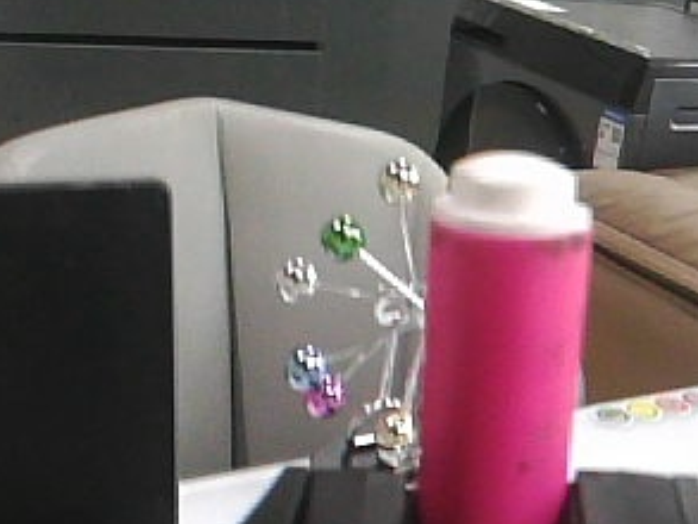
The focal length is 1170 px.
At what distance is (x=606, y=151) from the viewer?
1.883 meters

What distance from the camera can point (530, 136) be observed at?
2045 mm

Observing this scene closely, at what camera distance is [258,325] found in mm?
912

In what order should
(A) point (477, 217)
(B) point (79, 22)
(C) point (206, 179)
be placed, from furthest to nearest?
(B) point (79, 22), (C) point (206, 179), (A) point (477, 217)

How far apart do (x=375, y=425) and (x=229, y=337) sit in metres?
0.263

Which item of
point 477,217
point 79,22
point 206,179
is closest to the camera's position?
point 477,217

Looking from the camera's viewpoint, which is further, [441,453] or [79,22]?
[79,22]

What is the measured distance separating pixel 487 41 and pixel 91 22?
4.622ft

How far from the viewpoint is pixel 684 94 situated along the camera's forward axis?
1.862m

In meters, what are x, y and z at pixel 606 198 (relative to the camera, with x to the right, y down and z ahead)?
(0.364, -0.090, 1.630)

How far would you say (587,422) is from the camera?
0.814m

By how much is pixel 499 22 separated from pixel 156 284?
171.4 centimetres

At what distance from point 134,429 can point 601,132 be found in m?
1.446

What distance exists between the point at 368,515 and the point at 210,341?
0.798 m

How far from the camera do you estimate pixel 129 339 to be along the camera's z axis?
22.40 inches

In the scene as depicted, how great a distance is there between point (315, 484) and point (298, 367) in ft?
1.668

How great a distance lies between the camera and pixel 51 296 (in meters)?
0.549

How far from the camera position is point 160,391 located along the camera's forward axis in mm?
582

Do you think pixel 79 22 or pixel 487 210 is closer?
pixel 487 210

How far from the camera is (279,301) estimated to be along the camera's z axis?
90.6 cm

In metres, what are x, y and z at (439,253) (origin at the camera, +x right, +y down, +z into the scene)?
(0.008, -0.001, 0.099)

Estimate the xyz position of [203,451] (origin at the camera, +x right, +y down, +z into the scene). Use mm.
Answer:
(-107, 142, 889)

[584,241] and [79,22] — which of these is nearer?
[584,241]
